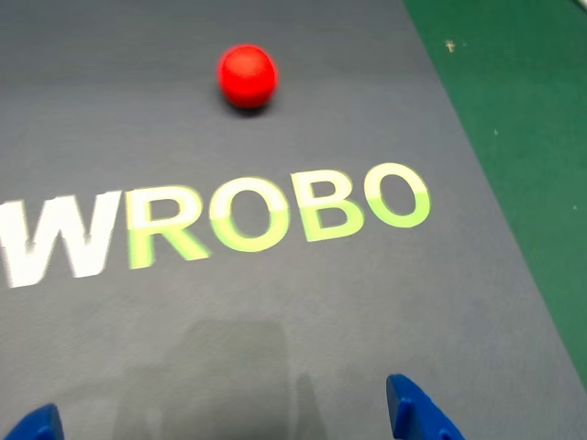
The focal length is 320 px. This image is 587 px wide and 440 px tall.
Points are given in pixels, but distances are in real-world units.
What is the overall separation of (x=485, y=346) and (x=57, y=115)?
0.253 m

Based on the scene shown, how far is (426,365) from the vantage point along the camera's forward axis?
149 millimetres

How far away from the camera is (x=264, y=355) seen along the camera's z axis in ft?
0.459

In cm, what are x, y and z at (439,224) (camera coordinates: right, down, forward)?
(8.4, 0.0, 18.0)

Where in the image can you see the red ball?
[249,75]

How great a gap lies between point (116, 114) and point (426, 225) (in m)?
0.184

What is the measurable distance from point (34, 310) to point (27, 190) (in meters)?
0.060

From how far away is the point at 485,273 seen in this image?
0.564 feet

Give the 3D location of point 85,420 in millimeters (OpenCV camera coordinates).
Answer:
(-79, 75, 121)

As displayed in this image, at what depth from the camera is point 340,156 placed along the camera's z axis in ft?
0.621

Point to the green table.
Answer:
(523, 137)

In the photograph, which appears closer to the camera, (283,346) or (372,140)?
(283,346)

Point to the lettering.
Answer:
(229, 225)

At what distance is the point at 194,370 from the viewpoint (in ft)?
0.438

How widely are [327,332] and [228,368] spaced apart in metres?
0.046

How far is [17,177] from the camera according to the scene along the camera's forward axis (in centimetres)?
15.6

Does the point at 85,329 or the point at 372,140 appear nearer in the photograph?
the point at 85,329

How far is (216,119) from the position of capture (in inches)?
7.36

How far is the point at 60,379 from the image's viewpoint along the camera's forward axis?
12.5 cm
